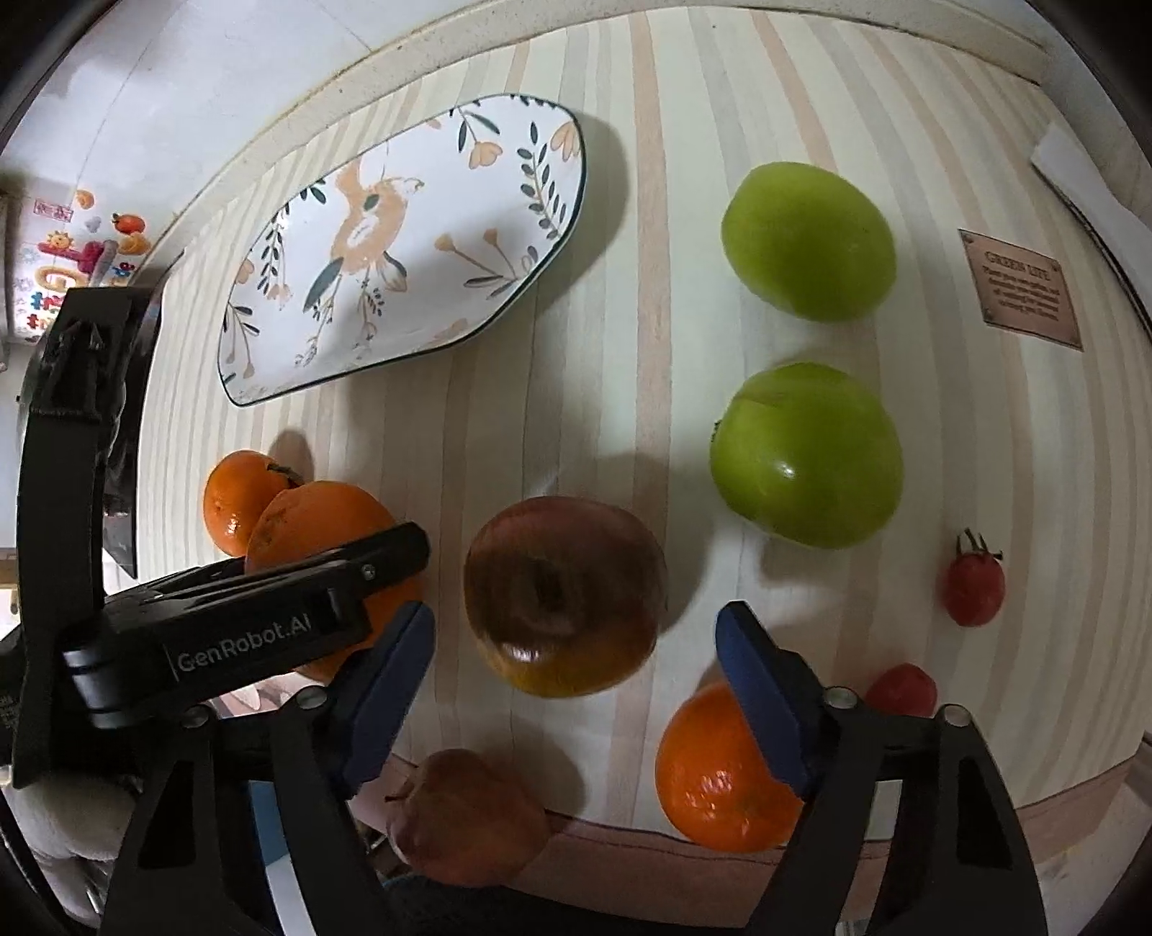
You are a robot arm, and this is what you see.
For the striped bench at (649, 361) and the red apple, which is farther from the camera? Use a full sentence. Between the striped bench and the red apple, the object deeper in the scene is the striped bench.
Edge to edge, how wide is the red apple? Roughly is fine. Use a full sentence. To grasp the red apple, the gripper must open about 56 mm.
